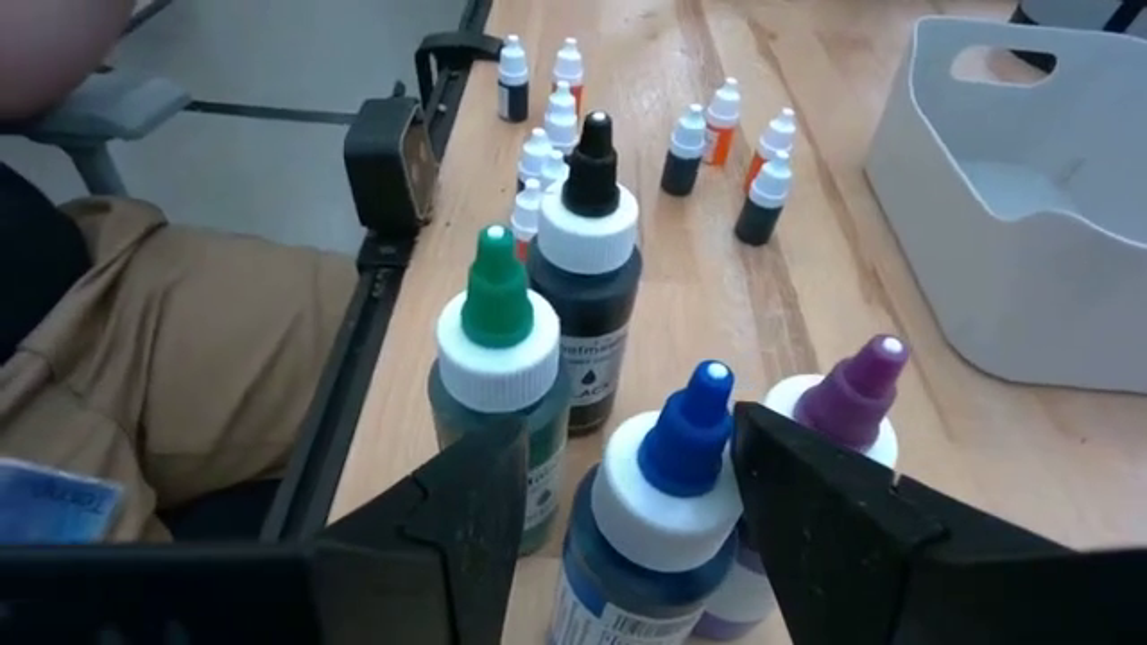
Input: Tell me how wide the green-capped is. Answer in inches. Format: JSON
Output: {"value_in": 0.5}
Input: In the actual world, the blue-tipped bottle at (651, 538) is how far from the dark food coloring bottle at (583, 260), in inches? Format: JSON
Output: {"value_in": 3.1}
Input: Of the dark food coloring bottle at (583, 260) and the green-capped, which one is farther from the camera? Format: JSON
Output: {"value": "dark food coloring bottle"}
